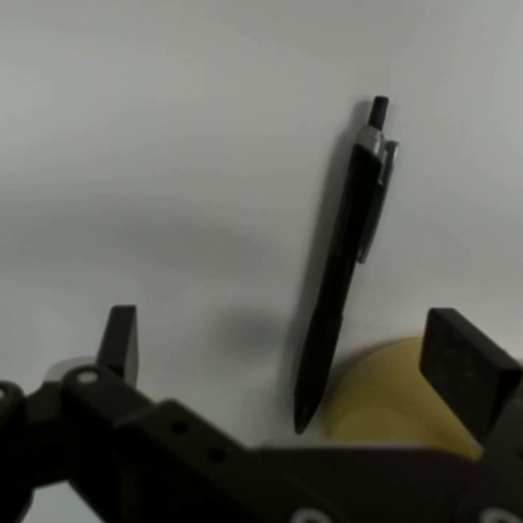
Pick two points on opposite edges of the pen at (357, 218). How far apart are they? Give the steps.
Actual size: about 14.3 cm
Edges: (305, 428), (387, 99)
Size in the image = sqrt((387 - 305)^2 + (428 - 99)^2) = 339 px
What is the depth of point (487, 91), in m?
0.18
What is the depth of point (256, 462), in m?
0.08
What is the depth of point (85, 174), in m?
0.20
